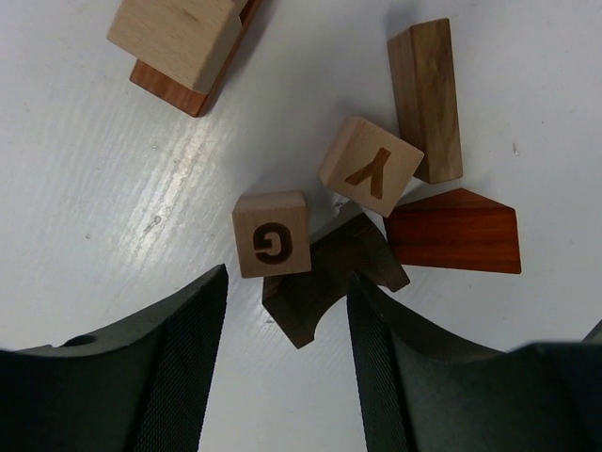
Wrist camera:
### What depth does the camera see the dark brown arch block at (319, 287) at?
17.3 cm

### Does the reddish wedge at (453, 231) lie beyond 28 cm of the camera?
no

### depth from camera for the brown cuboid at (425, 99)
13.8 cm

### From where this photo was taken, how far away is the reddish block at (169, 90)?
14.5 cm

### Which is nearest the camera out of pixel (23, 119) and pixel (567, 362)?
pixel (567, 362)

